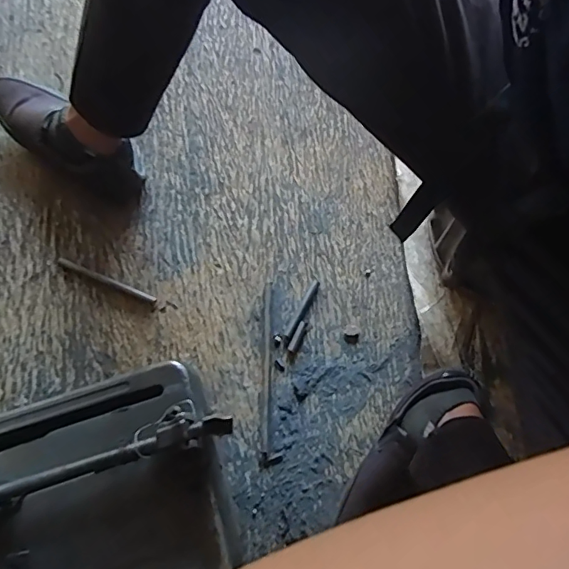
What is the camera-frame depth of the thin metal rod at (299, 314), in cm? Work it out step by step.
Opposite edges: (319, 284), (274, 346)
True size across the view ≈ 10.8 cm
Size in pixels = √((319 - 274)² + (346 - 284)²) = 77 px
Focal length ≈ 500 px
Distance from the camera = focal length · true size / size in pixels = 500 · 10.8 / 77 = 70.1 cm
